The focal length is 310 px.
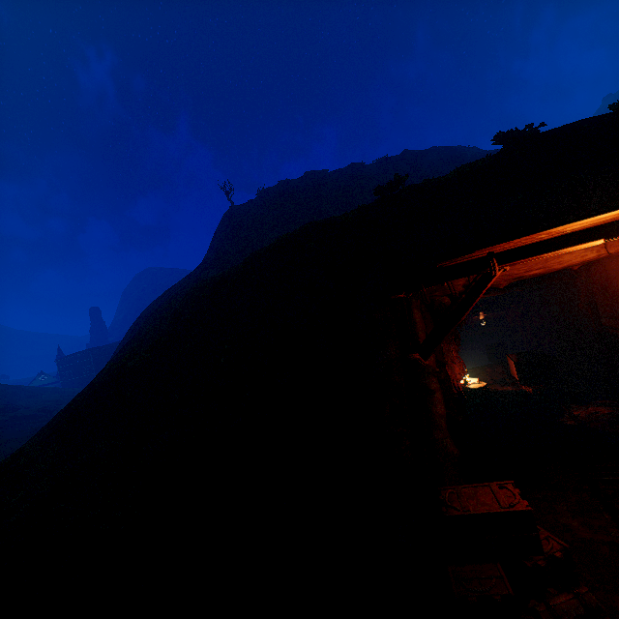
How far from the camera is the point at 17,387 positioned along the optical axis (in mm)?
57531

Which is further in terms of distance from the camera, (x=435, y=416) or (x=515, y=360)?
(x=515, y=360)

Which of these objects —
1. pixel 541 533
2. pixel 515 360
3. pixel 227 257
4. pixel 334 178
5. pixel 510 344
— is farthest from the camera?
pixel 334 178

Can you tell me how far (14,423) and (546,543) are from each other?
5488 cm

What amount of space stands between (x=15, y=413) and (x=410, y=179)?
6055 cm

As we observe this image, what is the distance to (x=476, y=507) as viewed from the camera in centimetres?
422

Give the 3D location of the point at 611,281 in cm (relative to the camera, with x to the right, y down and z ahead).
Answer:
(659, -60, 675)

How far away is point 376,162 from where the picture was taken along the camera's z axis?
3825 centimetres

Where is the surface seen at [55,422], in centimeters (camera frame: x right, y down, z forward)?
(-914, 406, 1114)

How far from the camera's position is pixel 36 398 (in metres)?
55.7

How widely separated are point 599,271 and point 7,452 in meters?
38.7

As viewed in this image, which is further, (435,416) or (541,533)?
(435,416)

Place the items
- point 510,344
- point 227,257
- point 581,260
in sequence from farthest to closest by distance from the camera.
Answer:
point 227,257 → point 510,344 → point 581,260

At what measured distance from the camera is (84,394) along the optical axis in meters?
11.8

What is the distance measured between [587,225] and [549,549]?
4.50 meters

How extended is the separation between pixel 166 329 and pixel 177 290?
51.0ft

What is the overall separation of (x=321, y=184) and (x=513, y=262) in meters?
34.6

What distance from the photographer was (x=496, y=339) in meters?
28.3

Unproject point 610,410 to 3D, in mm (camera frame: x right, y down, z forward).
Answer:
(7856, 2635, 8070)

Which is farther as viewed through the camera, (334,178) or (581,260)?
(334,178)

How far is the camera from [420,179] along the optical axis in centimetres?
3591

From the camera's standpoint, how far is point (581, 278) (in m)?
9.20

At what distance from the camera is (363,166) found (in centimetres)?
3791
